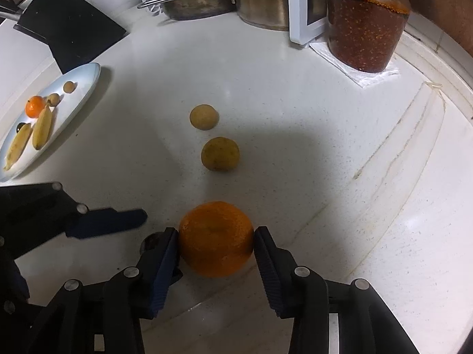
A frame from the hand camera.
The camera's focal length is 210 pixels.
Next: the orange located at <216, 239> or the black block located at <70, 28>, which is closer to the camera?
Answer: The orange
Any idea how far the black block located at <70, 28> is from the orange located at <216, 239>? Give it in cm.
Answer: Approximately 46.1 cm
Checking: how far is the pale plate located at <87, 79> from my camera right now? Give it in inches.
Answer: Approximately 11.1 in
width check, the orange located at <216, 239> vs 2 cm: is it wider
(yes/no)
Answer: Yes
